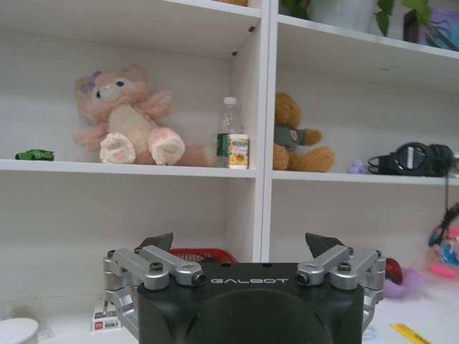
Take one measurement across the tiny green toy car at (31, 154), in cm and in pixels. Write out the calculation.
Physical size ≈ 7.5 cm
Opposite edges: (16, 154), (53, 155)
Size in the image = √((53 − 16)² + (155 − 154)²) = 37 px
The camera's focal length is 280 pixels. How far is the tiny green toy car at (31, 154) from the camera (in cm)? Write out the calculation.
Depth = focal length × physical size / size in the image = 280 × 7.5 / 37 = 56.8 cm
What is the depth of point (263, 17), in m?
0.606
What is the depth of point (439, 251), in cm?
98.7
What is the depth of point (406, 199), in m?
1.008
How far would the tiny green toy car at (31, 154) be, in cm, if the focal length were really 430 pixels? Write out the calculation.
Depth = focal length × physical size / size in the image = 430 × 7.5 / 37 = 87.2 cm
